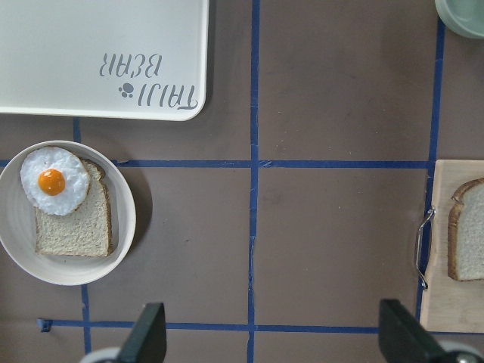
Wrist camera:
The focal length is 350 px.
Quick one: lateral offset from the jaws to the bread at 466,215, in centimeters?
27.1 right
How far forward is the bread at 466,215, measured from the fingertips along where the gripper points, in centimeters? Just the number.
28.8
